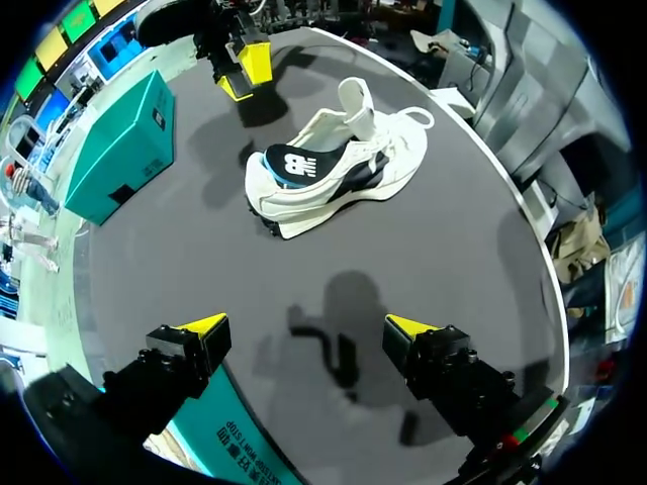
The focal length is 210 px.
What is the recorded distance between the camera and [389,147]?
24.9cm

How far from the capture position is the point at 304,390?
23.6 centimetres

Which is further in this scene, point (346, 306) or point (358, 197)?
point (358, 197)

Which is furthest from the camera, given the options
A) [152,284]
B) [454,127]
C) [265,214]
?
[454,127]

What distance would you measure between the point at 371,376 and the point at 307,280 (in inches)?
6.25

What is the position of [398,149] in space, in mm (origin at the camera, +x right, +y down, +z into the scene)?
(112, -127, 258)

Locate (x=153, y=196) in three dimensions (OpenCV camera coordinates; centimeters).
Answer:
(-34.3, -9.5, 34.5)

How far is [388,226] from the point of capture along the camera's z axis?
295 millimetres

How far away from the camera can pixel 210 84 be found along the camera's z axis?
1.515 ft

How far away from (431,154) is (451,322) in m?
0.291

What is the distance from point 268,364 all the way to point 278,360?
16 millimetres

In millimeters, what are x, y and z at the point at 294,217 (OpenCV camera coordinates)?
(-28, -30, 265)

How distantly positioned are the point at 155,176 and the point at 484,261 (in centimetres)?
66.4

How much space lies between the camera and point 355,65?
1.441 feet

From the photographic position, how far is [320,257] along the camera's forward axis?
0.946ft

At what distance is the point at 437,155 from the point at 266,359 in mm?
440

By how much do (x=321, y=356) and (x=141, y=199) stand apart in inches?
18.61

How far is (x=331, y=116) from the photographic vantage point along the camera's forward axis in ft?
0.722

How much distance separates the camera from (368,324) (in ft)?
0.845

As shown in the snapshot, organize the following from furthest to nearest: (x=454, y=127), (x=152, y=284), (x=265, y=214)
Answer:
(x=454, y=127) → (x=152, y=284) → (x=265, y=214)

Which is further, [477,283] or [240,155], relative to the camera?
[240,155]

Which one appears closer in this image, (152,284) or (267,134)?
(152,284)

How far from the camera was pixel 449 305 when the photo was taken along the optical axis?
0.836 ft
